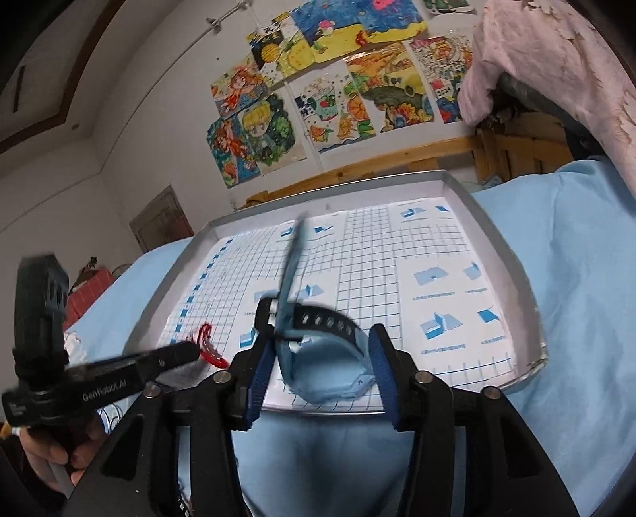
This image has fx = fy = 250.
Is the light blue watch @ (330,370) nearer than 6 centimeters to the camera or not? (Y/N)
N.
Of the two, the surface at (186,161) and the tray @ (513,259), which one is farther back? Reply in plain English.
It would be the surface at (186,161).
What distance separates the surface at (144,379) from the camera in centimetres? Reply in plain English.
The surface at (144,379) sits about 11.7 centimeters away.
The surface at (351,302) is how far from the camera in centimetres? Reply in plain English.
It's about 18.9 centimeters away.
